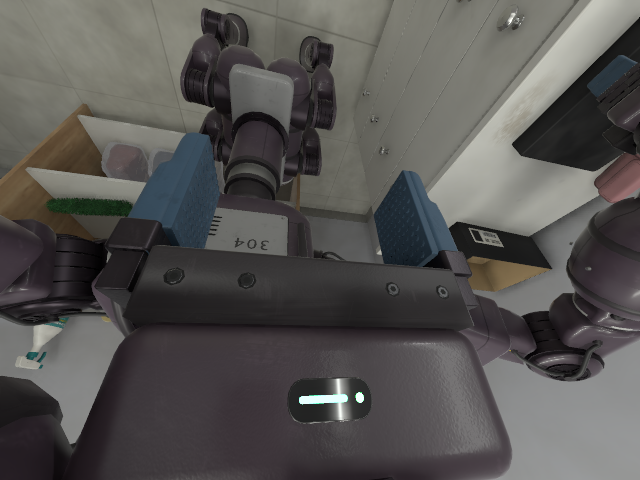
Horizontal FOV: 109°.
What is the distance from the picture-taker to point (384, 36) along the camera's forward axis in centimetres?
96.5

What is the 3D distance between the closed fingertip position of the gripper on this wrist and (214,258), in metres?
0.08

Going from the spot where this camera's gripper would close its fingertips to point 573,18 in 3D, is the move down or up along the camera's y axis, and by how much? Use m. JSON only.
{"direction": "up", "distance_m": 0.266}

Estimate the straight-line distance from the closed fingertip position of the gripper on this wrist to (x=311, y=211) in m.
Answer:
1.87

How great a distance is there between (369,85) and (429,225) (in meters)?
1.23

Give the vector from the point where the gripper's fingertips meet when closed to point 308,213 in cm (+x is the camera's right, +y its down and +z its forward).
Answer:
(-9.1, -19.4, 183.4)

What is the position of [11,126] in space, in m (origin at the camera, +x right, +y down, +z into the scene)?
(-1.795, -0.660, 1.336)

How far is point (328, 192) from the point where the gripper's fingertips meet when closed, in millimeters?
1770

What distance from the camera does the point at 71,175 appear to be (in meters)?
1.01

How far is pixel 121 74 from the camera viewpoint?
1142 mm

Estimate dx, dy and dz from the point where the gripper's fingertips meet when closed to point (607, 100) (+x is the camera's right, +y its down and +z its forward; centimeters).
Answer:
(37.1, -14.5, 16.3)

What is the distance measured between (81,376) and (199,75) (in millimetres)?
1434

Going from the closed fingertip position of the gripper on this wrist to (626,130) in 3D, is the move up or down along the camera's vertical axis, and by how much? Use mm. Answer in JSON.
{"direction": "up", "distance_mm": 105}

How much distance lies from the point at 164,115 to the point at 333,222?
1332mm

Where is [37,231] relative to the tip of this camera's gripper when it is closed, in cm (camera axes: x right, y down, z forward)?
(-32.5, 2.2, 14.2)

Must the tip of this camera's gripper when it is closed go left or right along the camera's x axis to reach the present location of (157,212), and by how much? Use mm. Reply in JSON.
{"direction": "left", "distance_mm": 45}

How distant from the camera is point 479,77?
46.6 cm

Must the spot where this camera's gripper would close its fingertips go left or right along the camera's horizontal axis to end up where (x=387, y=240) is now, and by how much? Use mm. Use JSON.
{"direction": "right", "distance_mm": 45}

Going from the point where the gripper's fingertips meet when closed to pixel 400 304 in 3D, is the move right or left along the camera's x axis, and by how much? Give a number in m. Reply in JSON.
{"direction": "right", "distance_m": 0.031}

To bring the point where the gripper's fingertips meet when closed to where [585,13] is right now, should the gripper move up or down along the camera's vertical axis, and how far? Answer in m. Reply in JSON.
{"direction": "up", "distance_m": 0.265}
